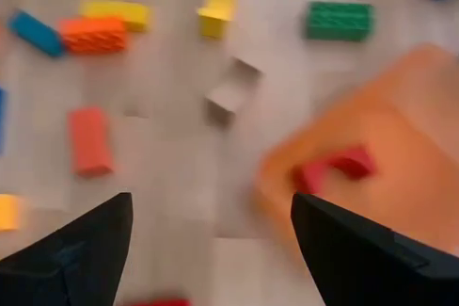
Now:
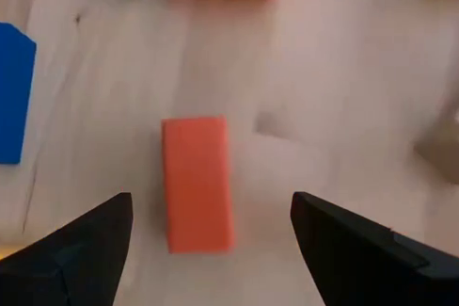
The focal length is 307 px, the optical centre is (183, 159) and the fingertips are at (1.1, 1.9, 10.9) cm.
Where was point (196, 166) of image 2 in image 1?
[85, 129]
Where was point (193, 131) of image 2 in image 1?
[84, 115]
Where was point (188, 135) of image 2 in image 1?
[82, 117]
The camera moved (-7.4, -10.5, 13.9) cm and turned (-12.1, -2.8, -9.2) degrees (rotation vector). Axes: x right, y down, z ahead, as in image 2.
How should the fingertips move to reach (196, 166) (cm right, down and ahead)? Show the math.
Same point in image 1: (85, 129)
Lens distortion: small
Corrected for the turn = (85, 129) rotated by (12.1, 2.8, 9.2) degrees = (108, 47)
Shift in y = 47 - 166 = -119 px
Pixels from centre = 47 - 159 = -112 px
Depth = (focal length · move down - pixels from centre · move ahead) / shift = (307 · (-10.5) - (-112) · 13.9) / (-119) = (-3223.5 - (-1556.8)) / (-119) = -1666.7 / (-119) = 14.0 cm
Right of the camera = (x - centre x) · depth / focal length = (196 - 183) · 14.0 / 307 = 0.6 cm
Down from the camera = (y - centre y) · depth / focal length = (166 - 159) · 14.0 / 307 = 0.3 cm
From the fingertips = (right, down, depth) - fingertips = (0.6, 0.3, 14.0) - (1.1, 1.9, 10.9) = (-0.5, -1.6, 3.1) cm
Between the fingers? no
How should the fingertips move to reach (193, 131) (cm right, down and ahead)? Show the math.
Same point in image 1: (84, 115)
Lens distortion: small
Corrected for the turn = (84, 115) rotated by (12.1, 2.8, 9.2) degrees = (109, 32)
Shift in y = 32 - 131 = -99 px
Pixels from centre = 32 - 159 = -127 px
Depth = (focal length · move down - pixels from centre · move ahead) / shift = (307 · (-10.5) - (-127) · 13.9) / (-99) = (-3223.5 - (-1765.3)) / (-99) = -1458.2 / (-99) = 14.7 cm
Right of the camera = (x - centre x) · depth / focal length = (193 - 183) · 14.7 / 307 = 0.5 cm
Down from the camera = (y - centre y) · depth / focal length = (131 - 159) · 14.7 / 307 = -1.3 cm
From the fingertips = (right, down, depth) - fingertips = (0.5, -1.3, 14.7) - (1.1, 1.9, 10.9) = (-0.6, -3.2, 3.8) cm
Between the fingers? no
